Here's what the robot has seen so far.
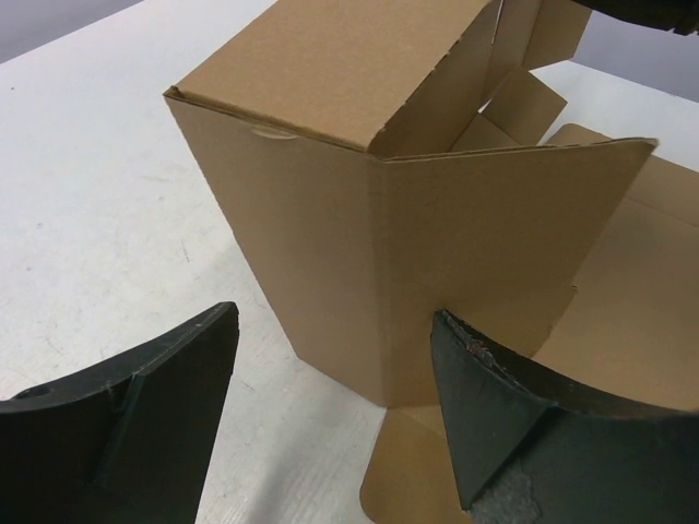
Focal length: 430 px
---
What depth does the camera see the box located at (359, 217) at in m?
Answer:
About 0.118 m
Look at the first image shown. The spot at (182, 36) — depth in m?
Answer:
About 0.479 m
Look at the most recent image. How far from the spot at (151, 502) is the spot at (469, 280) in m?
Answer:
About 0.101 m
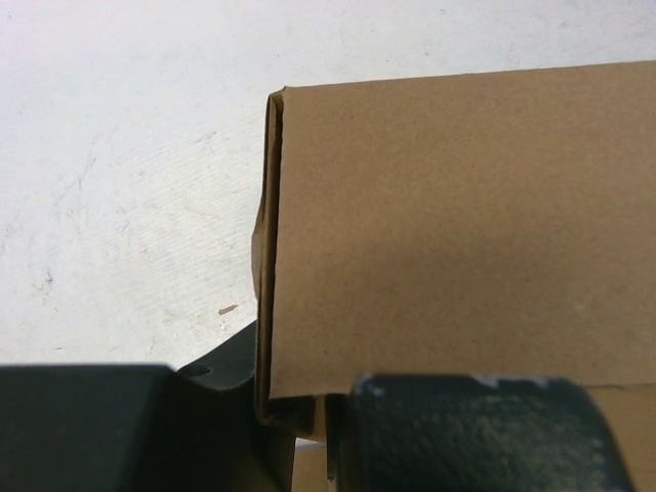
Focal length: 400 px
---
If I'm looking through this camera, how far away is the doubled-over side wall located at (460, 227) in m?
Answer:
About 0.069 m
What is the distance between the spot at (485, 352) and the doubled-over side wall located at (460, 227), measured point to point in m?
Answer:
About 0.021 m
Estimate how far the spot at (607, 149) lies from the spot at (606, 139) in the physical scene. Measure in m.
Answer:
About 0.002 m
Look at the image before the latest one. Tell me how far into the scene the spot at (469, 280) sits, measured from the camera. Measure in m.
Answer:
About 0.134 m
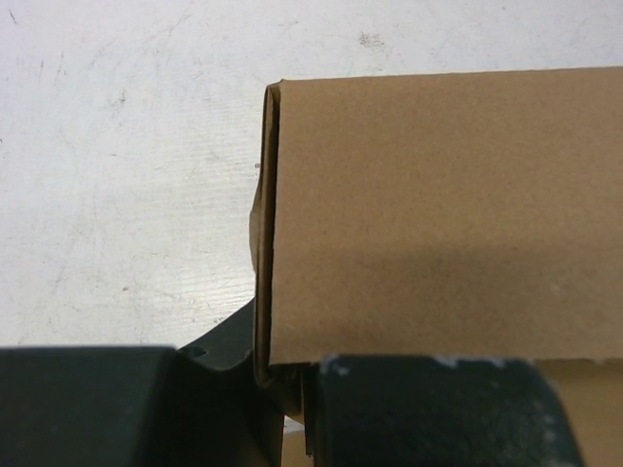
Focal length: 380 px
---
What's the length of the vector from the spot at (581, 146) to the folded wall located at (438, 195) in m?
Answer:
About 0.033 m
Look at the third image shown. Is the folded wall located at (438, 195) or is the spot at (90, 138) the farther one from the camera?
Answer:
The spot at (90, 138)
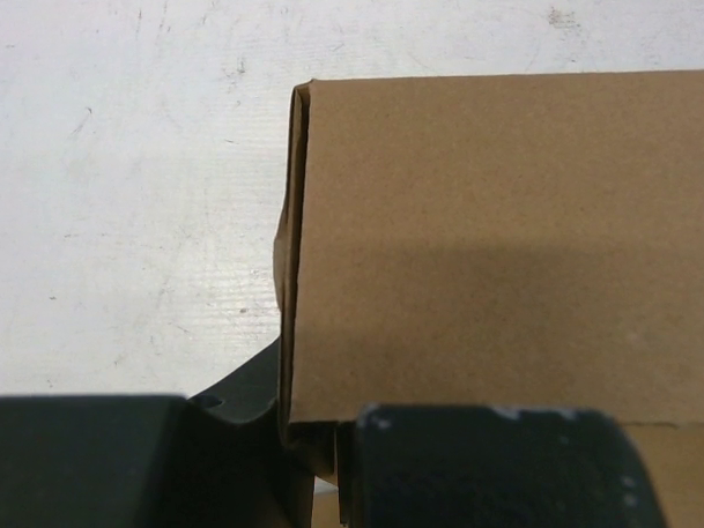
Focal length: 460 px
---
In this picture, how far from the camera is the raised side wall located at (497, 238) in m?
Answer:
About 0.070 m
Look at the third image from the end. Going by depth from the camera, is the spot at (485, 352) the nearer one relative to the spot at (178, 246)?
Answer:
Yes
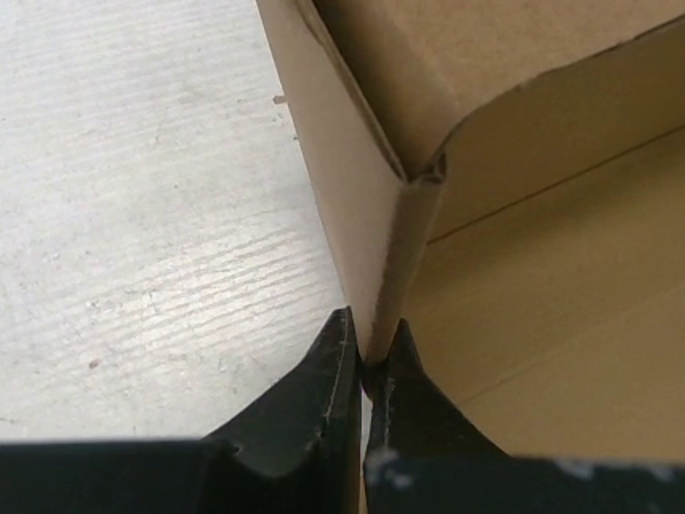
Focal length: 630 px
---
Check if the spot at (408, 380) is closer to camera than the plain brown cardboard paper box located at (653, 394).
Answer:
Yes
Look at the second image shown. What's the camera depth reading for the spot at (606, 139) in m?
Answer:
About 0.072 m
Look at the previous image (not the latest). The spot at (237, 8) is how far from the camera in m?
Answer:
About 0.281 m
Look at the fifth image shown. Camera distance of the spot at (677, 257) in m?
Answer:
About 0.240 m
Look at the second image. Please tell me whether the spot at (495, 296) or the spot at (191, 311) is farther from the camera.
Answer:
The spot at (191, 311)
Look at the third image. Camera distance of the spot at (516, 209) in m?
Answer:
About 0.073 m
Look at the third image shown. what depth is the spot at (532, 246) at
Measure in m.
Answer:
About 0.069 m
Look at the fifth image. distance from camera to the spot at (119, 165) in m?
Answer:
About 0.244 m
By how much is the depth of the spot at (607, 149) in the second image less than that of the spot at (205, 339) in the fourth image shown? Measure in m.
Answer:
0.172 m
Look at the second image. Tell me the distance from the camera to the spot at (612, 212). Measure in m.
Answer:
About 0.067 m
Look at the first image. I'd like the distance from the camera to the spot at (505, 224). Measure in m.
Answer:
About 0.114 m
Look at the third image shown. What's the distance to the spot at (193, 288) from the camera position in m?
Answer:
About 0.248 m
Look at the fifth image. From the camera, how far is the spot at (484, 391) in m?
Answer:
About 0.231 m
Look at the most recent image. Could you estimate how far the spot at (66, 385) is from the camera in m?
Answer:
About 0.235 m
